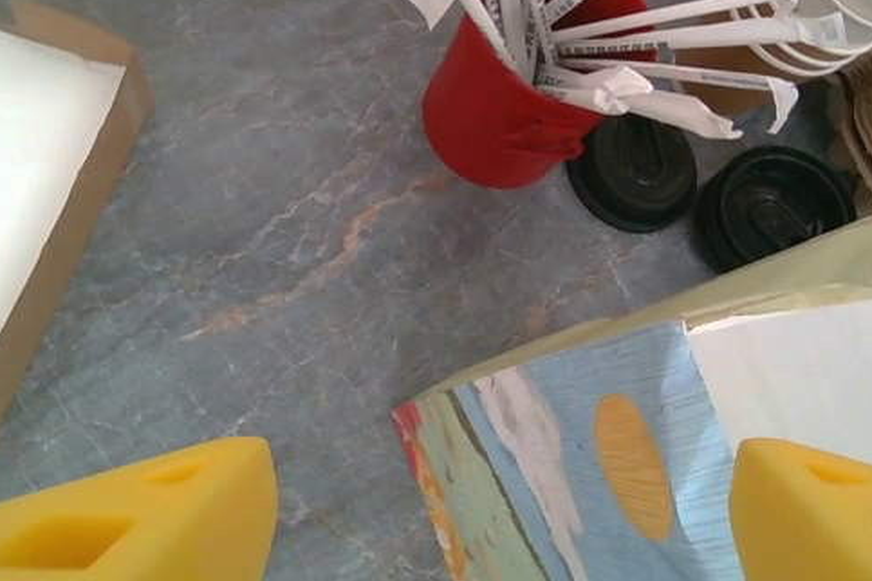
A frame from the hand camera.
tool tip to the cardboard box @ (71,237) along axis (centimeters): 21.3
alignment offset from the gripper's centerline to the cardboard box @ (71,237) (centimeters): left: 19.8, down: 8.1
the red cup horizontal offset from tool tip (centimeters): left: 0.2
